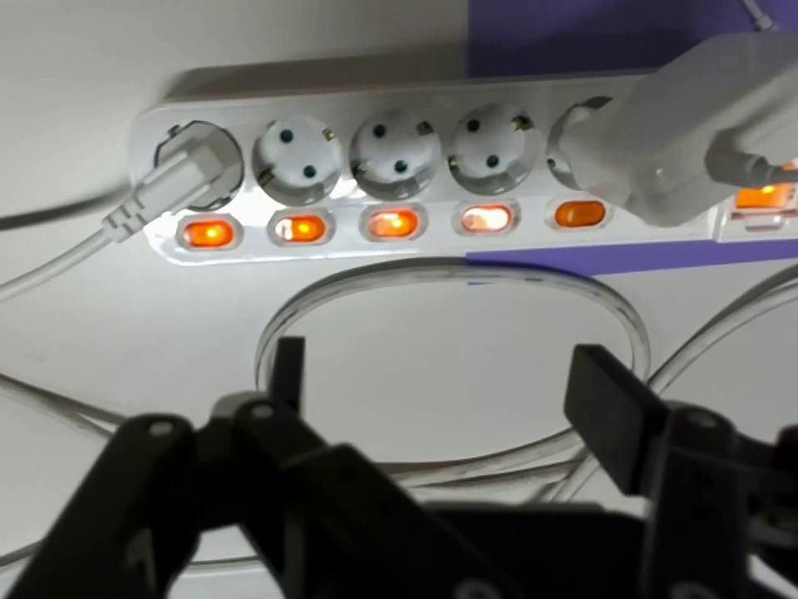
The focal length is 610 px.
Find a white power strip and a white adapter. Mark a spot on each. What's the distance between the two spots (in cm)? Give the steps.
White power strip: at (423, 152), depth ≈ 26.5 cm
White adapter: at (660, 148), depth ≈ 19.0 cm
Difference in the image plane ≈ 6.4 cm
Depth difference = 26.5 - 19.0 = 7.5 cm
Straight-line distance = sqrt(difference in the image plane^2 + depth difference^2) = sqrt(6.4^2 + 7.5^2) = 9.9 cm
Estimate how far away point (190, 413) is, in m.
0.363
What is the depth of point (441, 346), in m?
0.346
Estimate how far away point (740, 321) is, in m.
0.337
